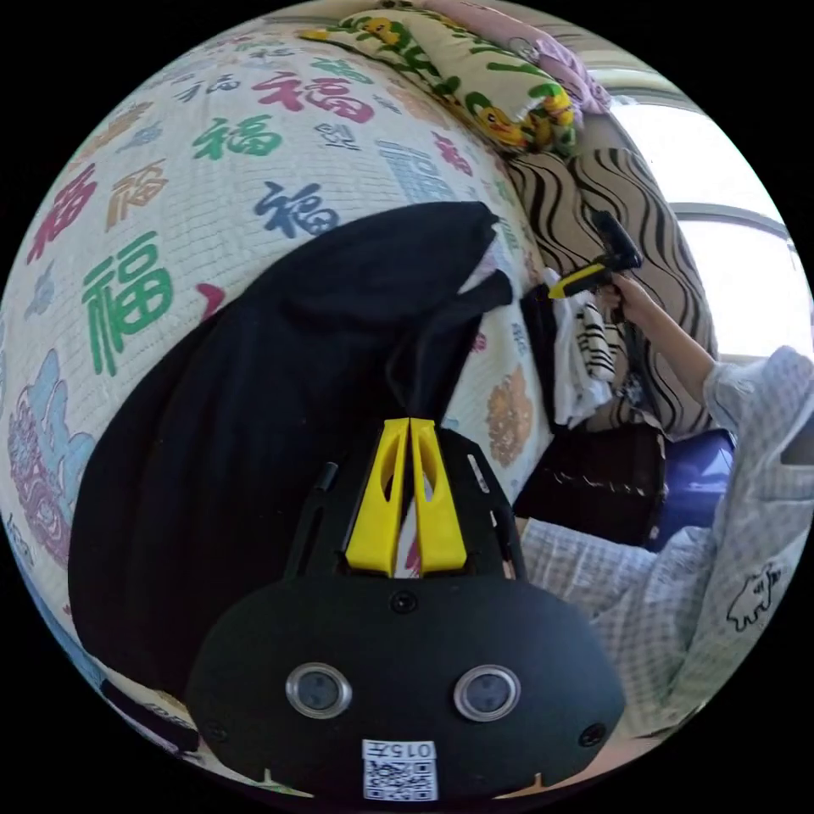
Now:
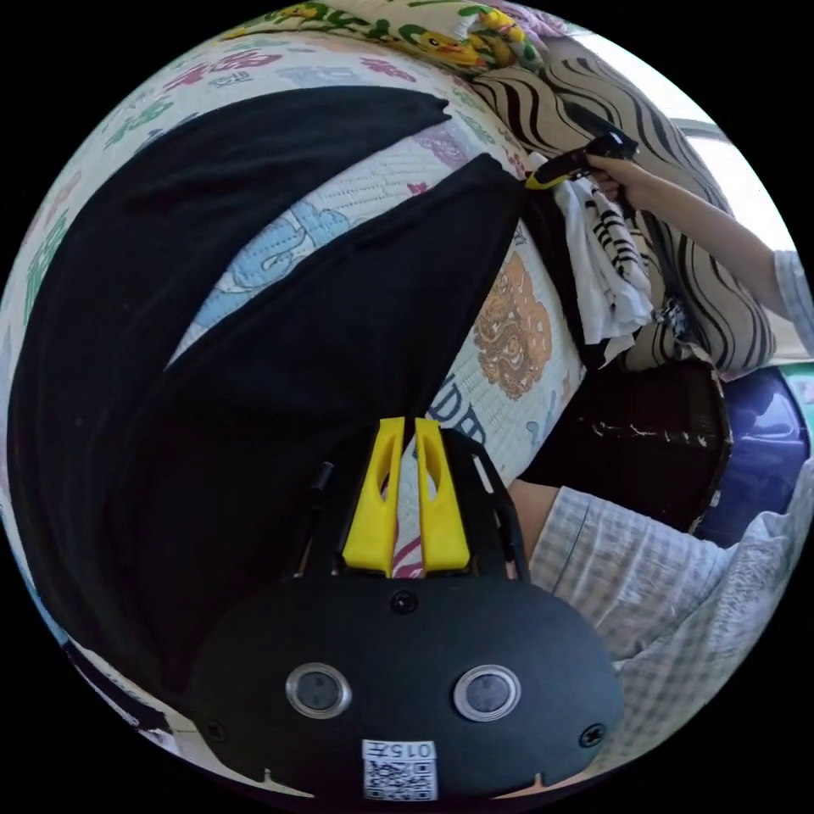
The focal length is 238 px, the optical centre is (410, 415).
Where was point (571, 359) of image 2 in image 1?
[544, 432]
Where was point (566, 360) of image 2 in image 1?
[540, 434]
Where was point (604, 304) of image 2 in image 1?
[573, 395]
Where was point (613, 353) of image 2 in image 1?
[576, 422]
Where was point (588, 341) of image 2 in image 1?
[557, 421]
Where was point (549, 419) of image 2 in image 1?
[525, 476]
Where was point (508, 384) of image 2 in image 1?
[502, 458]
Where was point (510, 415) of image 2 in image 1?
[502, 477]
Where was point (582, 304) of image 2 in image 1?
[557, 395]
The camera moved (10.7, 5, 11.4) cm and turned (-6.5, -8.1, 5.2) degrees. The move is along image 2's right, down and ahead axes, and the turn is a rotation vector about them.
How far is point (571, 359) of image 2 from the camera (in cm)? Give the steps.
Same point in image 1: (544, 432)
Lens distortion: too large to triangulate
Estimated depth ~ 35.8 cm
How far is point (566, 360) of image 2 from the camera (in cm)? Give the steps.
Same point in image 1: (540, 434)
Lens distortion: too large to triangulate
Estimated depth ~ 34.3 cm
